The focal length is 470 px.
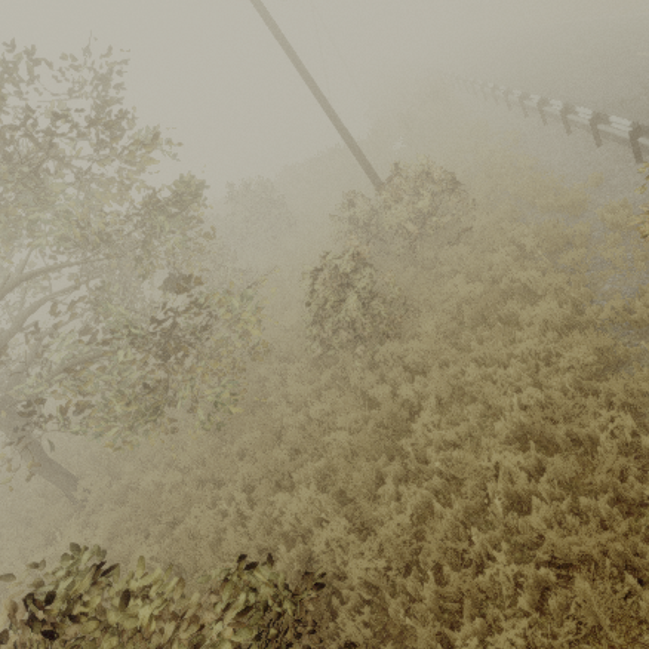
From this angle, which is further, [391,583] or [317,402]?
[317,402]

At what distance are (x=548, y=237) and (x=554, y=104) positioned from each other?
7.87 metres

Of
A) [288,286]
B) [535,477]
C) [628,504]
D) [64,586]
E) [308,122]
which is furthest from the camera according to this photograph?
[308,122]

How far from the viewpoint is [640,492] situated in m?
5.44

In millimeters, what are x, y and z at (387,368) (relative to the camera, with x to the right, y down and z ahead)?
(1302, 836, 9633)

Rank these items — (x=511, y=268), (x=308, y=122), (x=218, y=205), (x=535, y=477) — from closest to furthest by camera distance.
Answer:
(x=535, y=477), (x=511, y=268), (x=218, y=205), (x=308, y=122)

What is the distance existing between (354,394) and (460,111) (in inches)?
778

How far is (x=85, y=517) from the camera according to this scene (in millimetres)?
11203

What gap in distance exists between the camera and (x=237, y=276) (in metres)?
16.8

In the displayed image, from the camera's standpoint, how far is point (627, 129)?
10.9 meters

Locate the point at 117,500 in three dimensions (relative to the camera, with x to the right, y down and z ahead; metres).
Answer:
(-4.63, 3.90, 11.46)

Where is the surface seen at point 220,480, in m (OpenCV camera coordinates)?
(-2.09, 3.12, 10.15)

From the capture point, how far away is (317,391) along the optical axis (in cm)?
1049

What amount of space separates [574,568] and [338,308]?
19.8 ft

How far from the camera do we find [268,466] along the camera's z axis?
29.7 feet

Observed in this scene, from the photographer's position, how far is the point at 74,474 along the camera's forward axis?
12.7 metres

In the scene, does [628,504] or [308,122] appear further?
[308,122]

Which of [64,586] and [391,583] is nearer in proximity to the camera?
[64,586]

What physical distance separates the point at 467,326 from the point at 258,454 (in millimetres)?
4795

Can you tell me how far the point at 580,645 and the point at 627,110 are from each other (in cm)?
1380

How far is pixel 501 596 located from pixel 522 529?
0.77 meters

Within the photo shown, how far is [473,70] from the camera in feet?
97.8

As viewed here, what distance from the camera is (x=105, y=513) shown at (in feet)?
35.5
